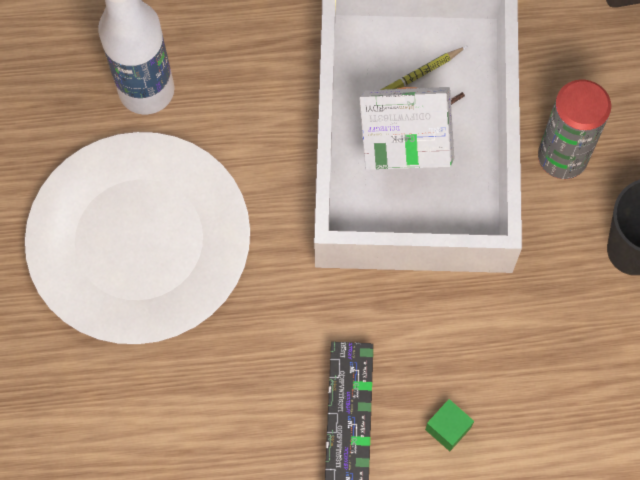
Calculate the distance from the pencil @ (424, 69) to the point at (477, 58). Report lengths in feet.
~0.2 ft
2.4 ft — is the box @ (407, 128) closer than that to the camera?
No
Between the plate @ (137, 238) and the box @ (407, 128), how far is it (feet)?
~1.0 ft
